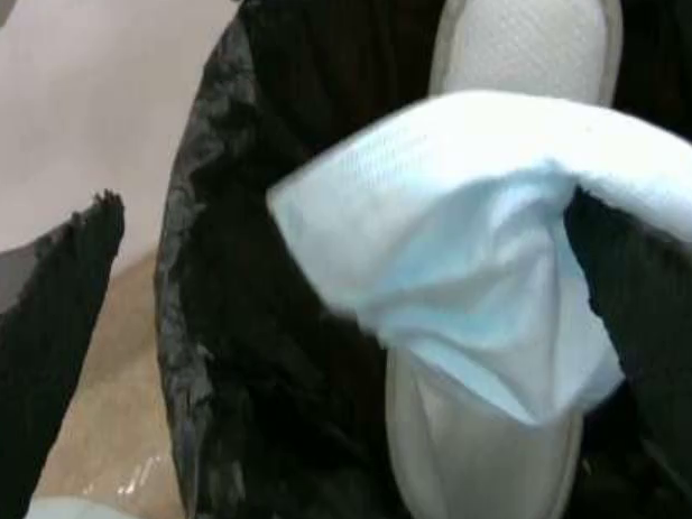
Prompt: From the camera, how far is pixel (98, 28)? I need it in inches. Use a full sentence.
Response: Pixel (98, 28) sits 26.3 inches from the camera.

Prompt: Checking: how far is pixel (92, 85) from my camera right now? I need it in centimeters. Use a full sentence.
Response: From the viewpoint of this photo, pixel (92, 85) is 70.2 centimeters away.

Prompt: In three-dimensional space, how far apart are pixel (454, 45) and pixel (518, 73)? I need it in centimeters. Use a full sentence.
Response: Going straight from pixel (454, 45) to pixel (518, 73) covers 3.7 centimeters.

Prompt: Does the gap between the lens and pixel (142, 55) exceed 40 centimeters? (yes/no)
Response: yes

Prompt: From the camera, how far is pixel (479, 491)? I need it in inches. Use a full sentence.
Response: The camera is separated from pixel (479, 491) by 13.3 inches.

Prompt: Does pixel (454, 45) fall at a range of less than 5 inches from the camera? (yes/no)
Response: no

